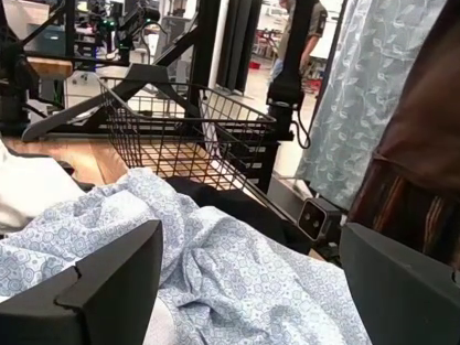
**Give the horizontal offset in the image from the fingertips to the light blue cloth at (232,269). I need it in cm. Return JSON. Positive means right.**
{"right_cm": -0.3}

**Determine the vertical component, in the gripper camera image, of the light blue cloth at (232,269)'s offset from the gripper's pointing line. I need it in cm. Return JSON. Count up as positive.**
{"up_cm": -12.0}

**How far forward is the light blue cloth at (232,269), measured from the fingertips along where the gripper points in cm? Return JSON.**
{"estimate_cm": 16.7}

